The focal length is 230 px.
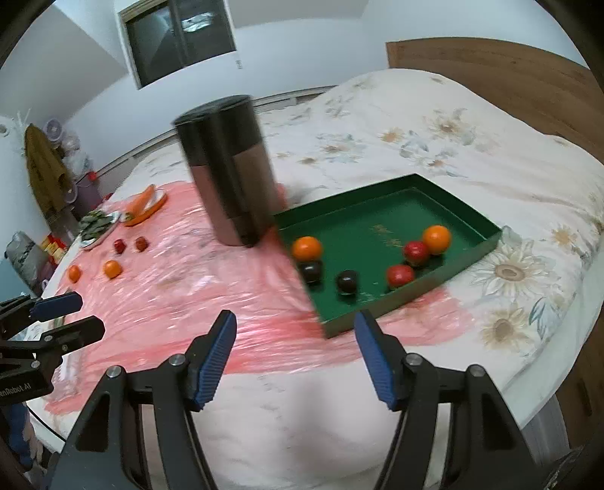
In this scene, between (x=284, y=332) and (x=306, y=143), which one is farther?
(x=306, y=143)

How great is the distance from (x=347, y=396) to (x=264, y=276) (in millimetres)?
186

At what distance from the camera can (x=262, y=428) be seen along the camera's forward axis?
15.5 cm

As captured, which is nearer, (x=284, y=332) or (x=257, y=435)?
(x=257, y=435)

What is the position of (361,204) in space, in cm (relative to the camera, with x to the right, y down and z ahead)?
(11.9, -8.8, 40.4)

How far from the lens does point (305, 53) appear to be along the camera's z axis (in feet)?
4.783

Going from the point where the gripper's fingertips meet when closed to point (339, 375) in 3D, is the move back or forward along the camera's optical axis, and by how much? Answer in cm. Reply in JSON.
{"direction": "forward", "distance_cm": 5.3}

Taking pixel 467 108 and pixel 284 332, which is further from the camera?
pixel 467 108

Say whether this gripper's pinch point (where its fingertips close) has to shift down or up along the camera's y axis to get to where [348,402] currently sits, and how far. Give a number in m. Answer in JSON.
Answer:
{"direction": "down", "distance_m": 0.088}

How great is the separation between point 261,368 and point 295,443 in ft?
0.264

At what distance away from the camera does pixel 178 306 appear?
28.8cm

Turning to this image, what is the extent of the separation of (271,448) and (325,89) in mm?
2312

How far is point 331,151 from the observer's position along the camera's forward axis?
605 mm

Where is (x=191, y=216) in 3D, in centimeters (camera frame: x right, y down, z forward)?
(-23.4, -8.2, 48.3)

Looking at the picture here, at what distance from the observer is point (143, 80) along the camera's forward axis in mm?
1290

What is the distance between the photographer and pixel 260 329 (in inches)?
9.34

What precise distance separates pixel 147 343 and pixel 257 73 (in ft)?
6.862

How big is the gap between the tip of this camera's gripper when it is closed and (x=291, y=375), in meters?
0.096

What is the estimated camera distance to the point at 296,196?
46.0 centimetres

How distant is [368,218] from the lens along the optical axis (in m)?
0.368

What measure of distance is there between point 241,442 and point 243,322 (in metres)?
0.132

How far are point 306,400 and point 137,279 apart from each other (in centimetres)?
36.1

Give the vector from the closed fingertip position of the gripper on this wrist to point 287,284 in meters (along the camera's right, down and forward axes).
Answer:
(-0.011, 0.003, 0.159)

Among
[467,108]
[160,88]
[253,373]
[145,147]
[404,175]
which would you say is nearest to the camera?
[253,373]

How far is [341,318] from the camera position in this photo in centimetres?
21.3

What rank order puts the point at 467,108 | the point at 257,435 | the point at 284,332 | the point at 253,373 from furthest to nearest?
the point at 467,108 > the point at 284,332 > the point at 253,373 > the point at 257,435

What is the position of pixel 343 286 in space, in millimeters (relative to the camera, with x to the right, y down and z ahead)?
(54, 38, 255)
